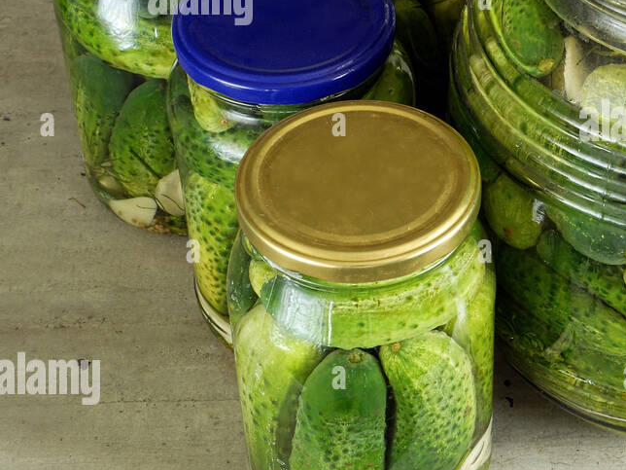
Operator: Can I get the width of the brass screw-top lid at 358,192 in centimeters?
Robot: About 8.8cm
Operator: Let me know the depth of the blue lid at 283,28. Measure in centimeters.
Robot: About 86.6cm
